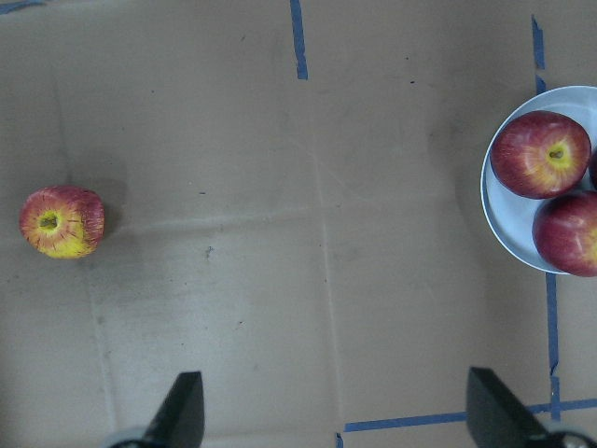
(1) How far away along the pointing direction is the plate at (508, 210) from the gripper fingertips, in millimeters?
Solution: 277 millimeters
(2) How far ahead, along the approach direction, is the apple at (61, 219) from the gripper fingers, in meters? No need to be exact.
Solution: 0.23 meters
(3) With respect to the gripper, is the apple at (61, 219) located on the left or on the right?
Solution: Left
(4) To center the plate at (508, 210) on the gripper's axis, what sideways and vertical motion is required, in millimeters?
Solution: 196 millimeters right; 46 millimeters up
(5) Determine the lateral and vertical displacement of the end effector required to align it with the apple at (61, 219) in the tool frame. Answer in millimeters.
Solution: 227 millimeters left; 41 millimeters up
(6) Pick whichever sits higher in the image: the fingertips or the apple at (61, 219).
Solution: The apple at (61, 219)
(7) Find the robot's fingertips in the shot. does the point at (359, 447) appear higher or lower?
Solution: Lower
